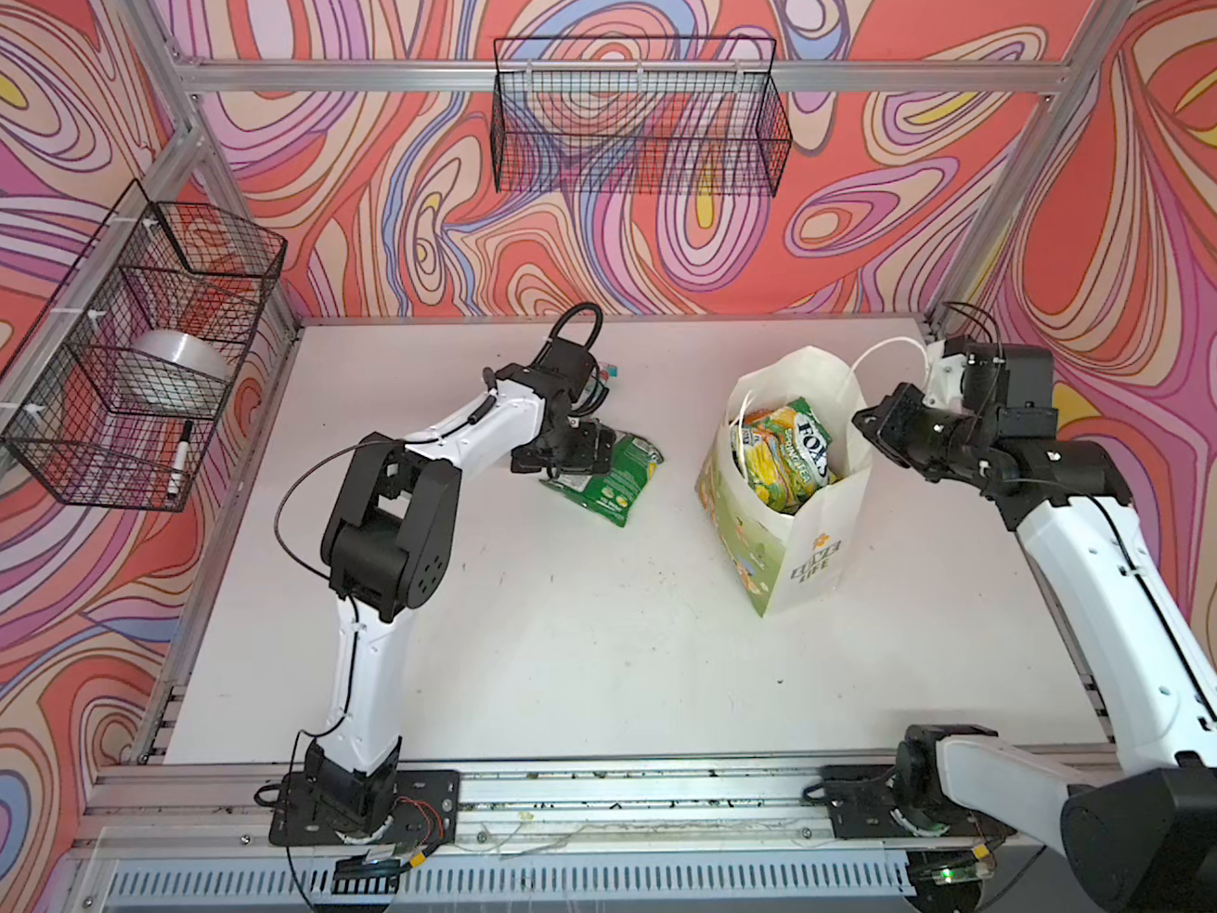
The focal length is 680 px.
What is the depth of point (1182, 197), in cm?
76.9
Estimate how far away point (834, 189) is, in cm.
108.8
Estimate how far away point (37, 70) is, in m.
0.703
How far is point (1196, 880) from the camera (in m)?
0.394
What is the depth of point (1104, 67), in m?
0.894
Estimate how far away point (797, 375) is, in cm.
85.8
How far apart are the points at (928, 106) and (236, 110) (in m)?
0.992
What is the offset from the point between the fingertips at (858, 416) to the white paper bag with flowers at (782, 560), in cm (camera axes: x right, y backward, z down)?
-9.6, 2.5, 16.0
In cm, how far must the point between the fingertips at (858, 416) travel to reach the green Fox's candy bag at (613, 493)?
35.3
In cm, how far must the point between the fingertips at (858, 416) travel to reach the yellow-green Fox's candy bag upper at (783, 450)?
9.5
